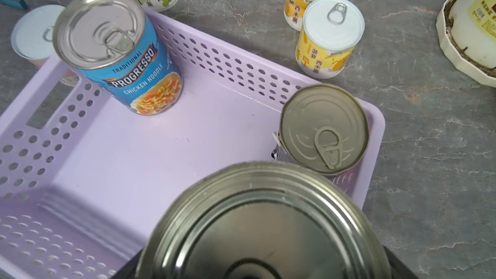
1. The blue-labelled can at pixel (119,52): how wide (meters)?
approximately 0.074m
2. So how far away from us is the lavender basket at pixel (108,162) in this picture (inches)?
approximately 11.3in
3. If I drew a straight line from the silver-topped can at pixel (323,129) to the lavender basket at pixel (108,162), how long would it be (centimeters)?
approximately 26.4cm
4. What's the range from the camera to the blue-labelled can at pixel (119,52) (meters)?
approximately 0.205m
